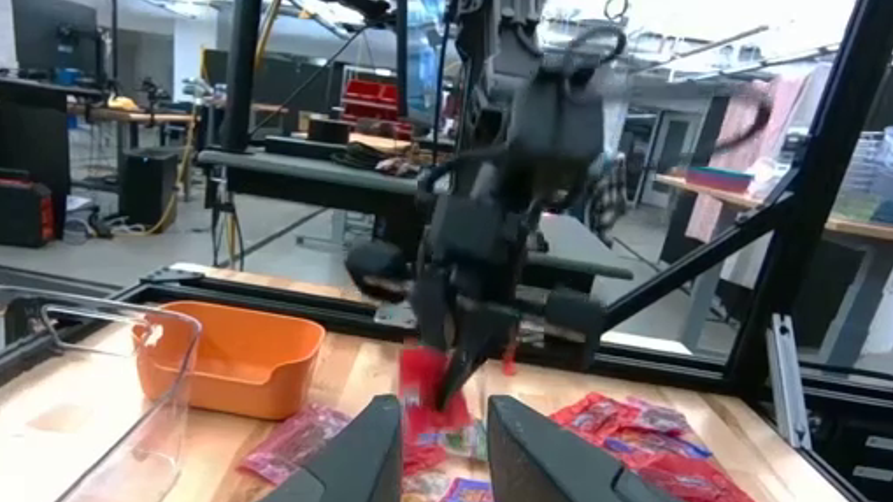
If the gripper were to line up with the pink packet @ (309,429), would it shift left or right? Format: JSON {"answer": "left"}
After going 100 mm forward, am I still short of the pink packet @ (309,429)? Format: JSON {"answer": true}
